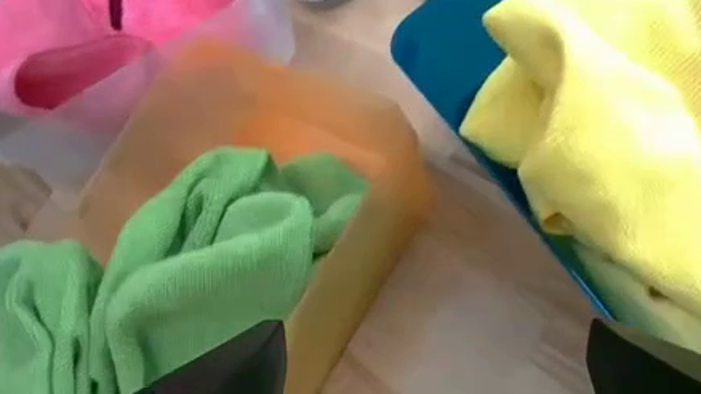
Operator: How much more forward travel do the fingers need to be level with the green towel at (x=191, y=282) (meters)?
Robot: 0.114 meters.
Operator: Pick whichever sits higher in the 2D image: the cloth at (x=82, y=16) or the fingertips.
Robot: The cloth at (x=82, y=16).
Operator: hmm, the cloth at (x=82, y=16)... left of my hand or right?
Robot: Left.
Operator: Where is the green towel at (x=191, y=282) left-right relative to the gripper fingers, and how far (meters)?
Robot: Left 0.100 meters.
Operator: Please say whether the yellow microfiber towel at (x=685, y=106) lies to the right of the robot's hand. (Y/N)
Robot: Y.
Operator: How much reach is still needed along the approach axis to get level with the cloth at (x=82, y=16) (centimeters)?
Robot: 33.3 centimeters.
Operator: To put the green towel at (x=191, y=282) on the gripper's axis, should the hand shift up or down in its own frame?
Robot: Down.
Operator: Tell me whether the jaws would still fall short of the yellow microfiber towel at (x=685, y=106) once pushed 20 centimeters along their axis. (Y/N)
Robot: N.
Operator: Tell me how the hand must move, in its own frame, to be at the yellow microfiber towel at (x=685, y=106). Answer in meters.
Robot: Right 0.095 meters; up 0.040 meters; forward 0.101 meters.
